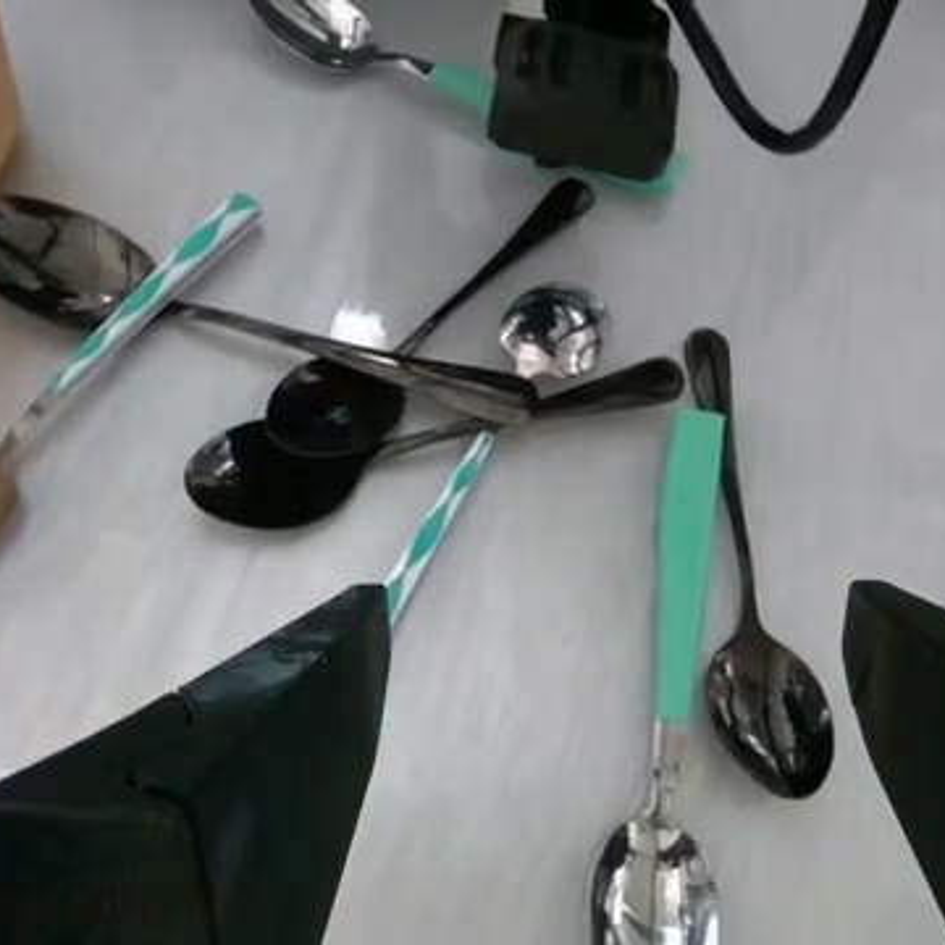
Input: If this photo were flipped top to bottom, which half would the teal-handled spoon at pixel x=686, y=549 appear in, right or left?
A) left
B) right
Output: B
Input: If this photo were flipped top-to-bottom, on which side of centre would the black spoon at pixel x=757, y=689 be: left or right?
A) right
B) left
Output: A
